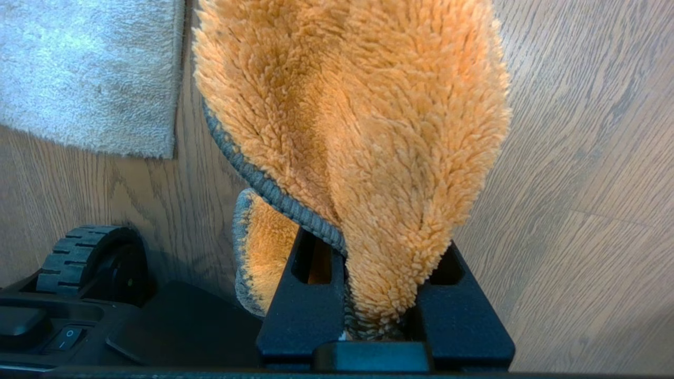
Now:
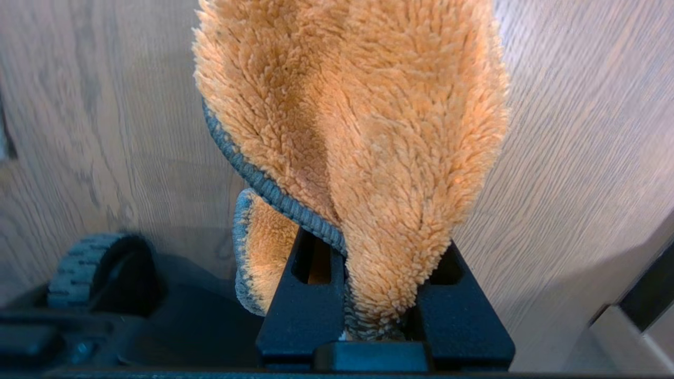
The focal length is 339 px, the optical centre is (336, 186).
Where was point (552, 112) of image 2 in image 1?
out of view
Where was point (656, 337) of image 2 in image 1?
out of view
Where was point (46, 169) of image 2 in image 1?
[203, 170]
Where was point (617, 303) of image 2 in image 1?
out of view
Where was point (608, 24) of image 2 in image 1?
out of view
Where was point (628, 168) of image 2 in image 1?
out of view
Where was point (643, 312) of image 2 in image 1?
out of view
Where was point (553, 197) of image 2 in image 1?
out of view
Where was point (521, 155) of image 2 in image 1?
out of view
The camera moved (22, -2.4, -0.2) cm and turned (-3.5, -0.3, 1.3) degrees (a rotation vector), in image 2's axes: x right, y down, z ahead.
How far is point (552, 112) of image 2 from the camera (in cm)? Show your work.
In image 1: out of view, so can't triangulate
Depth by eye ~ 39.6 cm
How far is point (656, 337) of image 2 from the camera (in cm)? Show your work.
In image 1: out of view, so can't triangulate
Depth by eye ~ 45.2 cm
